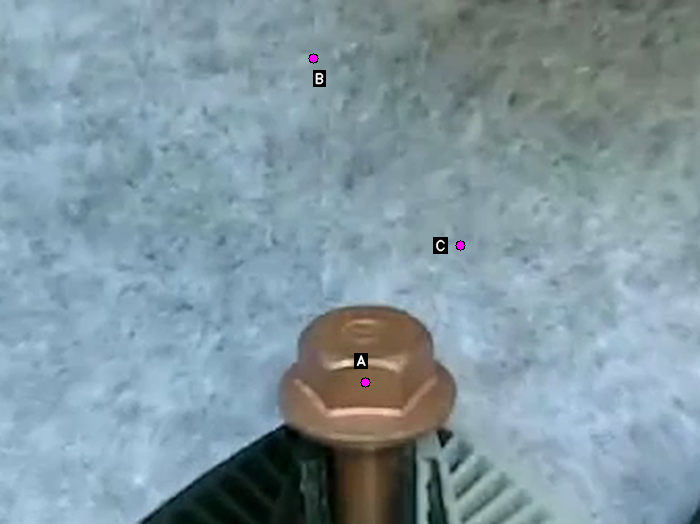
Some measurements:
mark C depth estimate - 0.118 m
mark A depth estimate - 0.105 m
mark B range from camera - 0.113 m
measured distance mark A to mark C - 0.023 m
